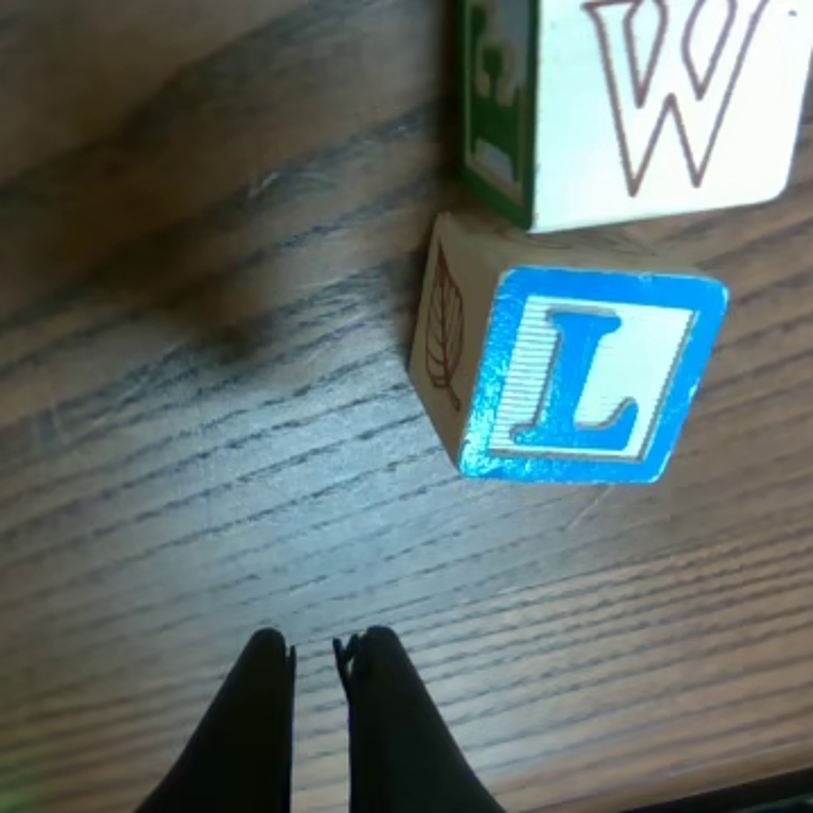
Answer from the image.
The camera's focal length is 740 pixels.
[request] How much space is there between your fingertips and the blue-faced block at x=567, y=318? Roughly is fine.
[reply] About 2in from the blue-faced block at x=567, y=318.
